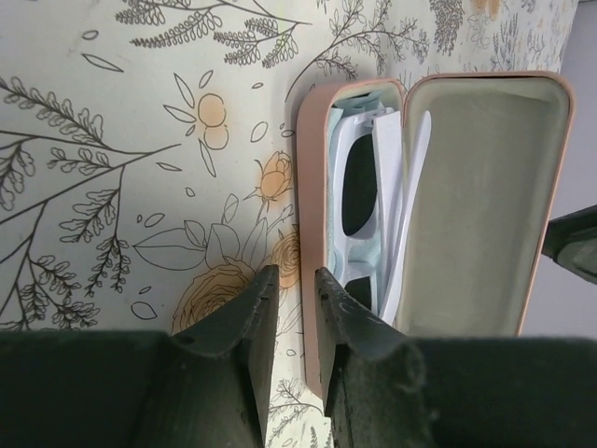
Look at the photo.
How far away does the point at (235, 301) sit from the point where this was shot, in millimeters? The camera is 103 millimeters from the point at (235, 301).
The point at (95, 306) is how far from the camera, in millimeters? It's roughly 99 millimeters from the lens.
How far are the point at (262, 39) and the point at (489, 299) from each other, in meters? Approximately 0.166 meters.
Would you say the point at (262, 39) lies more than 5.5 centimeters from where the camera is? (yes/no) yes
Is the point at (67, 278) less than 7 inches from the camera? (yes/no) yes
